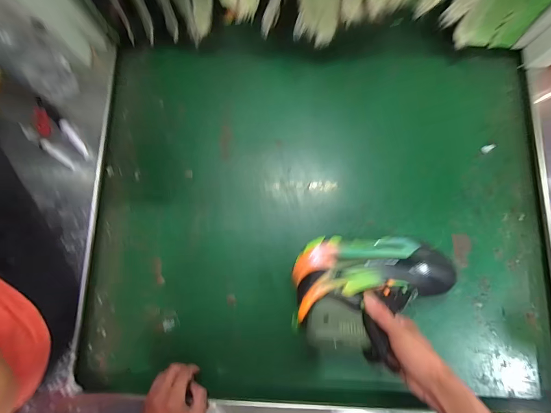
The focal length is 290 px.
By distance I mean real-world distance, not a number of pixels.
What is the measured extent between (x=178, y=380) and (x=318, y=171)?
0.424 metres

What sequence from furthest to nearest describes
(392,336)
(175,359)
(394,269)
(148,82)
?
(148,82) → (175,359) → (394,269) → (392,336)

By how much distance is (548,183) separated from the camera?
1.631 ft

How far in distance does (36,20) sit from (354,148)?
23.30 inches

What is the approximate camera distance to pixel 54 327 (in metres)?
0.484

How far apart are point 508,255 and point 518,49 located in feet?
1.261

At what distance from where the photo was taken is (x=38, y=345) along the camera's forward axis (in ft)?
1.290

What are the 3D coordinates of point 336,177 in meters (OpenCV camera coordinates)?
(0.117, -0.056, 0.555)

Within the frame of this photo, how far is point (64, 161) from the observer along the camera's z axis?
0.535 metres

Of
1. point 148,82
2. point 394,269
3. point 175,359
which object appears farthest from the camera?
point 148,82

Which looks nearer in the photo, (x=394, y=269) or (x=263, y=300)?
(x=394, y=269)

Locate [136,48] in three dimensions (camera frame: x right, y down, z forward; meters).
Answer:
(-0.279, -0.318, 0.582)

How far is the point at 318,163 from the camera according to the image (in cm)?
56.2

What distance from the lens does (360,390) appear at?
509mm

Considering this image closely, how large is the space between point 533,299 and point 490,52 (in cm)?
46.4

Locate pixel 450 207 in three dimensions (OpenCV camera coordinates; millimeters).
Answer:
(320, 3, 530)

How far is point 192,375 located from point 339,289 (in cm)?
27.3

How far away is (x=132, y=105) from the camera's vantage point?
579 mm

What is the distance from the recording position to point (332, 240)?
456 millimetres

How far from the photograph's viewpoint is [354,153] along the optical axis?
0.565 m

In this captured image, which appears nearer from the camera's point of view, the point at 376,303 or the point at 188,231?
the point at 376,303

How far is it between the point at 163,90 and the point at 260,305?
46.7 centimetres

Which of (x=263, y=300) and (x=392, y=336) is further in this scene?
(x=263, y=300)
